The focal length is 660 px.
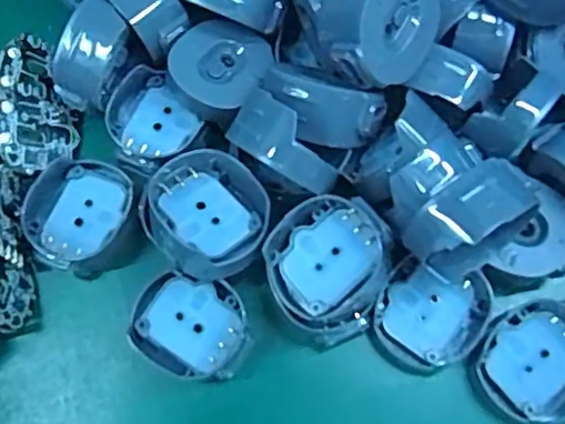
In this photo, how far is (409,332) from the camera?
0.157 metres

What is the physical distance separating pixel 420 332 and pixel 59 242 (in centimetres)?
9.1

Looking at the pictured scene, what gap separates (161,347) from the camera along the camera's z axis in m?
0.158

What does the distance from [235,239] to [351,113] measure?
39 millimetres

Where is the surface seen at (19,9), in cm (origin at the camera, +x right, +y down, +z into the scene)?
(-7.7, -6.0, 19.2)

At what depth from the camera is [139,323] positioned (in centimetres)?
15.9

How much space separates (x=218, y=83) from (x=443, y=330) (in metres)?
0.082

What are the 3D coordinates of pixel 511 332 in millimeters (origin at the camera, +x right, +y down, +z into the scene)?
(55, 28, 156)

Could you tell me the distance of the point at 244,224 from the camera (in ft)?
0.508

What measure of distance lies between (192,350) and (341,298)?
3.8 centimetres

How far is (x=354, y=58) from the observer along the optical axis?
0.142 metres

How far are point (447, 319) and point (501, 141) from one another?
4.4cm

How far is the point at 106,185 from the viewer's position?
0.550 ft

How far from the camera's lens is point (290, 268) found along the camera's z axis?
6.07 inches

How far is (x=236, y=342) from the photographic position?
0.156 meters

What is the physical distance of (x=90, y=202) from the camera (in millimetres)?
167

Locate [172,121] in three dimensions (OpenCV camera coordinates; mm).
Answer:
(-29, -24, 173)

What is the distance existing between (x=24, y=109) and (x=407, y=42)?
0.098m
